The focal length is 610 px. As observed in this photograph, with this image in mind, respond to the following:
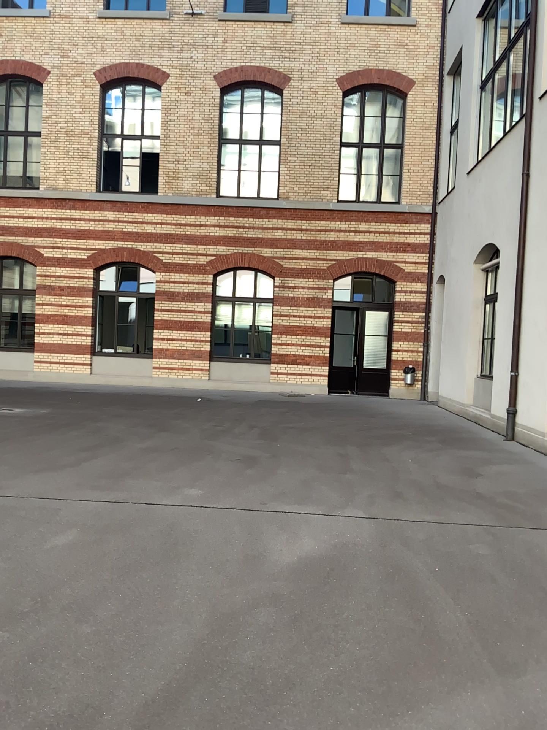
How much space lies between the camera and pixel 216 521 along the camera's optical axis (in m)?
4.43

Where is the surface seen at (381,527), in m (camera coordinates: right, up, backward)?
(0.79, -1.22, -4.50)

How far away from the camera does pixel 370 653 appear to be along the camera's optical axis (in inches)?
108

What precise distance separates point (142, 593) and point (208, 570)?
456mm

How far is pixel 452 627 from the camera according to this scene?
118 inches

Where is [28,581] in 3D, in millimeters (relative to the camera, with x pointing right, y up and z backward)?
(-1335, -1186, -3295)

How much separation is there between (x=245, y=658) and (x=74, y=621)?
86 centimetres

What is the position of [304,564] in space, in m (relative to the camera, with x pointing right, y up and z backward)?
(0.18, -1.23, -3.71)

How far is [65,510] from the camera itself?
4469 mm

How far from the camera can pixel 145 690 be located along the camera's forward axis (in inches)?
94.3

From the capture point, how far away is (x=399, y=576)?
3.61 m

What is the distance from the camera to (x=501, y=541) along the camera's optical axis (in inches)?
170

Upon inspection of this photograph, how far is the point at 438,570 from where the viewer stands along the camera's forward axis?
147 inches

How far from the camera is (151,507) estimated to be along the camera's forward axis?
4.65 meters
